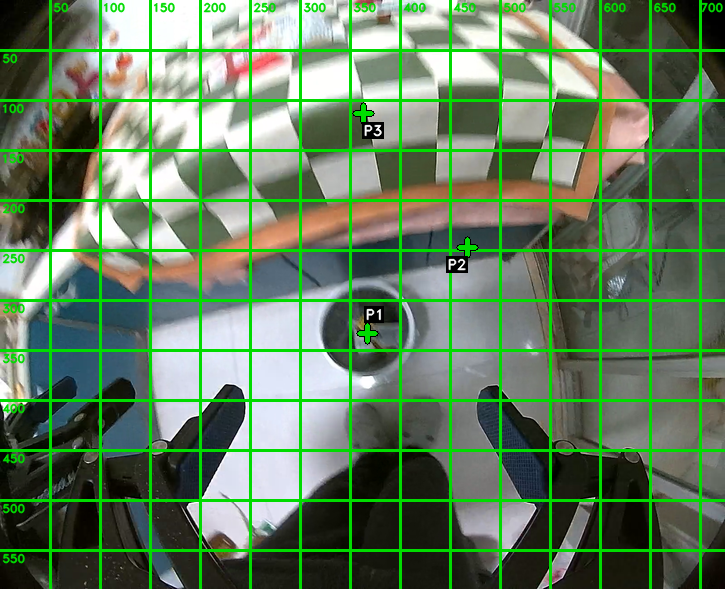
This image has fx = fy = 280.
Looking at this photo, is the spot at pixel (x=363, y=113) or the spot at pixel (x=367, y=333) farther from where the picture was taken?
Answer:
the spot at pixel (x=367, y=333)
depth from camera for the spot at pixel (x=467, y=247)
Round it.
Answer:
30 inches
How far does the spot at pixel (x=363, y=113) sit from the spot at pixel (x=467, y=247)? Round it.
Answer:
24 inches
